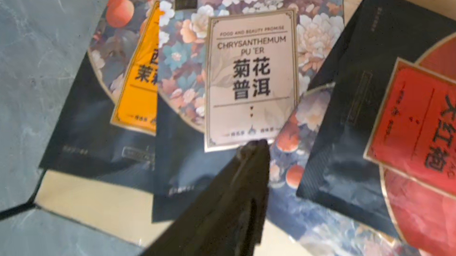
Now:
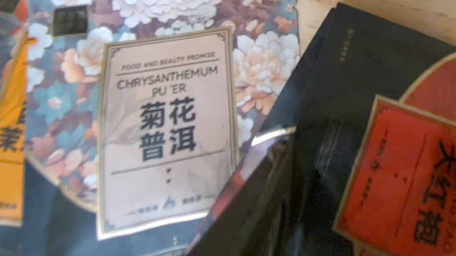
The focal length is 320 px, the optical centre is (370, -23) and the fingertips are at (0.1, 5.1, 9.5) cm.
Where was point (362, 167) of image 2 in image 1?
[386, 112]
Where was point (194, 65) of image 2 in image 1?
[269, 34]
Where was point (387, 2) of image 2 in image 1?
out of view
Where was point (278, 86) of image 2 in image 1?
[327, 53]
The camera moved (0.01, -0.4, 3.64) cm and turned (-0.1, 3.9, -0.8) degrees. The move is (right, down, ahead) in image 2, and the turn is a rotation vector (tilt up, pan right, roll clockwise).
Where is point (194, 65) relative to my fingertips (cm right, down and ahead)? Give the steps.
In image 1: (269, 34)
Lens distortion: small
Corrected for the turn = (269, 34) rotated by (0.1, -3.9, 0.8) degrees = (244, 33)
Parallax in x = 244 - 194 = 50 px
Pixels from centre = 244 - 370 = -126 px
Depth = (focal length * move right - pixels from centre * move ahead) / parallax = (320 * 0.01 - (-126) * 3.64) / 50 = (3.2 - (-458.64)) / 50 = 461.84 / 50 = 9.2 cm
Right of the camera = (x - centre x) * depth / focal length = (194 - 370) * 9.2 / 320 = -5.1 cm
Down from the camera = (y - centre y) * depth / focal length = (65 - (-23)) * 9.2 / 320 = 2.5 cm
Offset = (right, down, depth) - fingertips = (-5.1, 2.5, 9.2) - (0.1, 5.1, 9.5) = (-5.2, -2.6, -0.3) cm
Would closing now pinch that exact spot? no
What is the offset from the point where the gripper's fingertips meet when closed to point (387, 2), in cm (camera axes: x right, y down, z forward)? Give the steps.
In image 1: out of view, so can't triangulate
Depth by eye: about 10.6 cm
Right of the camera = (x - centre x) * depth / focal length = (387 - 370) * 10.6 / 320 = 0.6 cm
Down from the camera = (y - centre y) * depth / focal length = (2 - (-23)) * 10.6 / 320 = 0.8 cm
Offset = (right, down, depth) - fingertips = (0.6, 0.8, 10.6) - (0.1, 5.1, 9.5) = (0.5, -4.3, 1.1) cm
Would closing now pinch that exact spot? no
